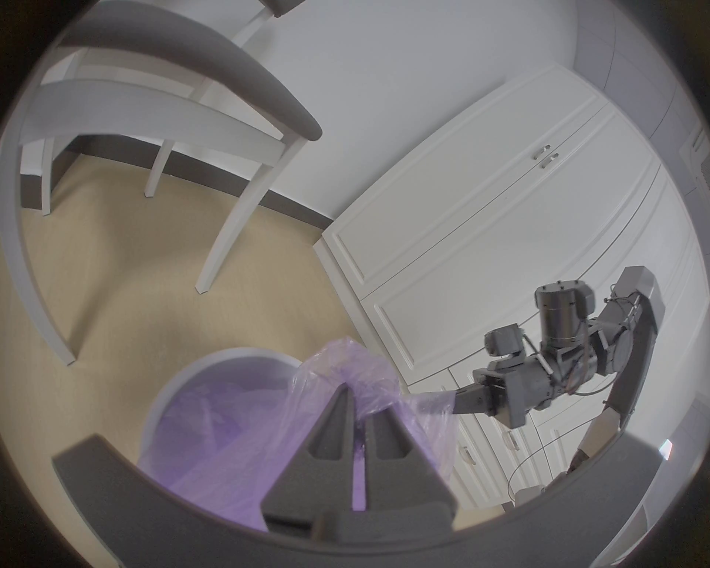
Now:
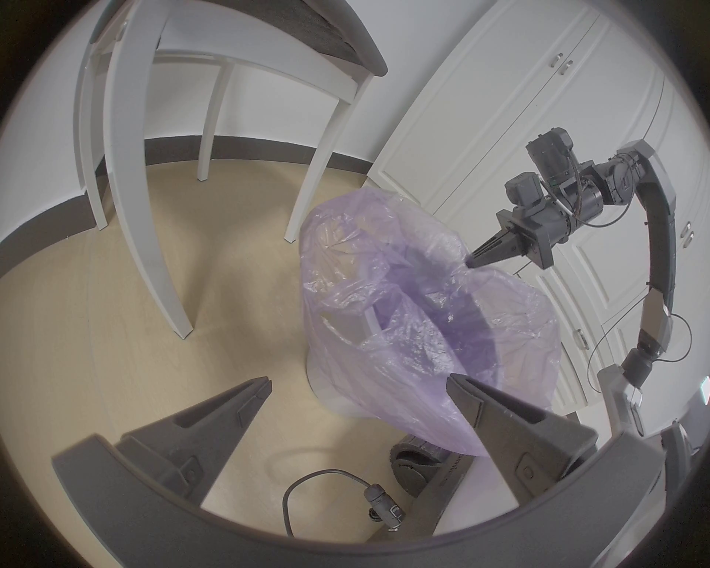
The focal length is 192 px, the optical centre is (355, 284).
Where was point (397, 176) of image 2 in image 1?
[348, 243]
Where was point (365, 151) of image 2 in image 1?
[329, 208]
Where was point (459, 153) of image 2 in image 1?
[413, 234]
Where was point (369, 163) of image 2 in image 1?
[329, 221]
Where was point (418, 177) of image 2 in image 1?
[367, 249]
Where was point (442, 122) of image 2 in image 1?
[404, 199]
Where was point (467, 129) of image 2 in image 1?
[427, 211]
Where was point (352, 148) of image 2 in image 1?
[315, 202]
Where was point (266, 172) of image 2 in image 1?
[216, 205]
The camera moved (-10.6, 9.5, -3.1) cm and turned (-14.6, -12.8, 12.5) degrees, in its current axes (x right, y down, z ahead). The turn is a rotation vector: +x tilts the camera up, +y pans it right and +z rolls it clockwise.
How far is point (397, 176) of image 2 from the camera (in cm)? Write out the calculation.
In image 1: (348, 243)
Lens distortion: too large to triangulate
Depth by eye ≈ 80.0 cm
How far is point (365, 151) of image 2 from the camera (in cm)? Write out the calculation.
In image 1: (329, 208)
Lens distortion: too large to triangulate
Depth by eye ≈ 100.5 cm
